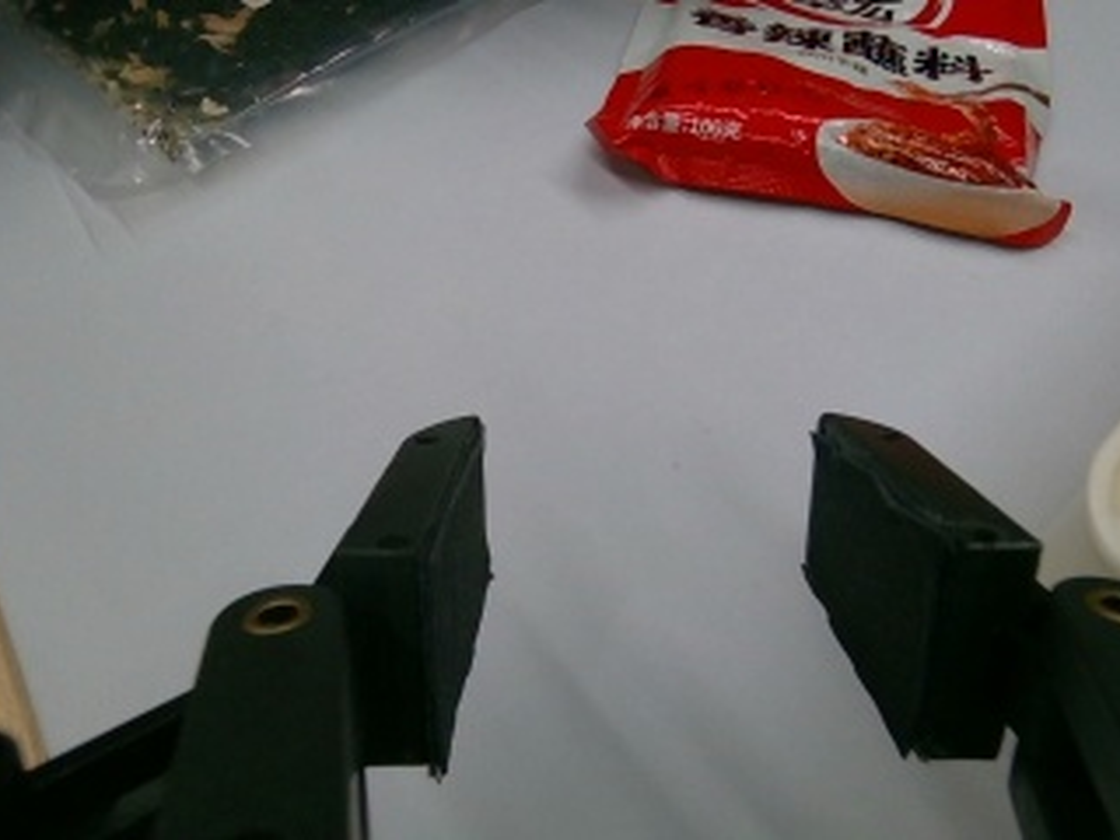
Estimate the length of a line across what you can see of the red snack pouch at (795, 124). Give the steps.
Actual size ~ 15.3 cm
Edges: (593, 124), (1044, 124)
Size in the image = 1044 - 593 = 451 px
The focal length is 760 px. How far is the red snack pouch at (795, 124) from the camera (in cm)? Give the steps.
Distance = focal length * actual size / size in the image = 760 * 15.3 / 451 = 25.8 cm
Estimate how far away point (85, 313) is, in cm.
21.6
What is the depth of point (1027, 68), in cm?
27.5
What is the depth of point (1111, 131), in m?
0.265
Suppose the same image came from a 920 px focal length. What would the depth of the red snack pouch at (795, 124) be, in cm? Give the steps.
Distance = focal length * actual size / size in the image = 920 * 15.3 / 451 = 31.2 cm
